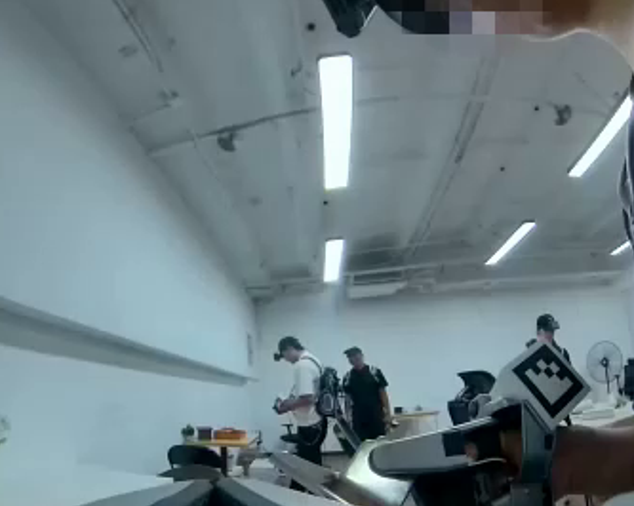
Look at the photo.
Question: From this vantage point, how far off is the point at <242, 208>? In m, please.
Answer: 3.440

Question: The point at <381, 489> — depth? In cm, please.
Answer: 20.7

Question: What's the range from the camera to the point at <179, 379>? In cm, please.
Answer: 217.5

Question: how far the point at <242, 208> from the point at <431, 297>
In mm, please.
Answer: 3815

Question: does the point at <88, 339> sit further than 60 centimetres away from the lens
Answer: Yes.

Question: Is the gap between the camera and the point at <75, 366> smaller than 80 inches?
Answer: Yes.

